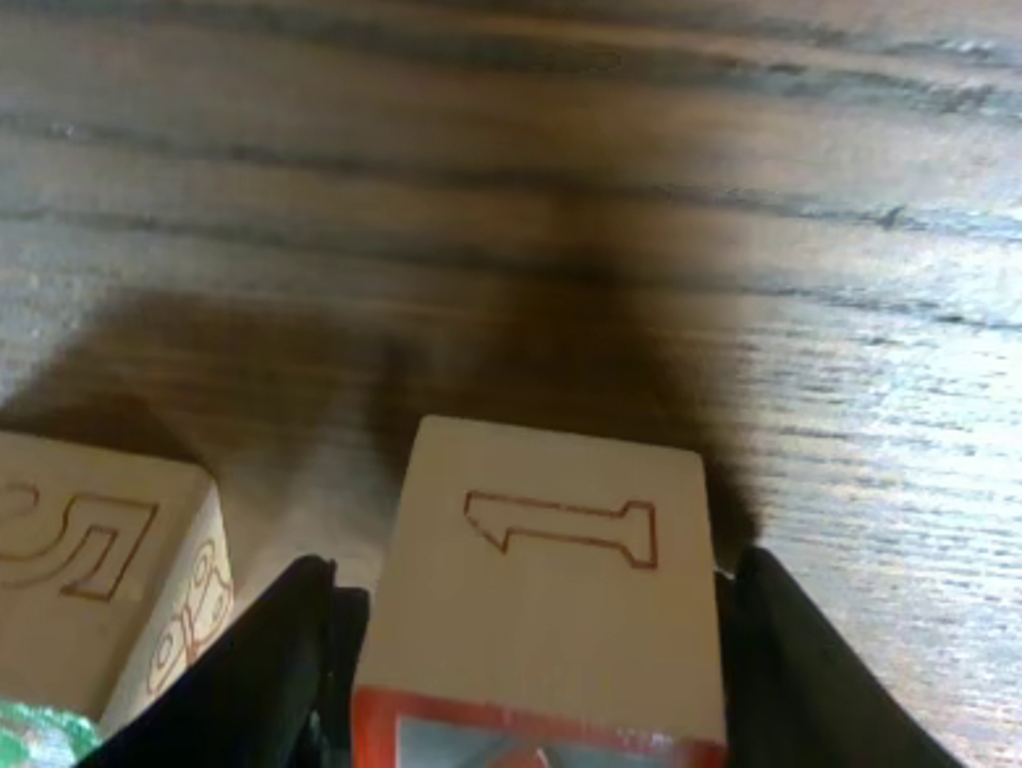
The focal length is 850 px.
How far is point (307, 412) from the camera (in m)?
0.093
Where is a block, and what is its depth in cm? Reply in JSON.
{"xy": [22, 622], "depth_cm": 8.3}
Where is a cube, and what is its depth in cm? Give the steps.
Position in the image: (541, 648)
Endpoints: (378, 592), (714, 592)
Apparent span = 714 - 378 = 336 px
Physical span ≈ 2.9 cm
Depth = focal length * physical span / apparent span = 850 * 2.9 / 336 = 7.3 cm
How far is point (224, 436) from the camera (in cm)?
9.7
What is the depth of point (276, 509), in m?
0.104
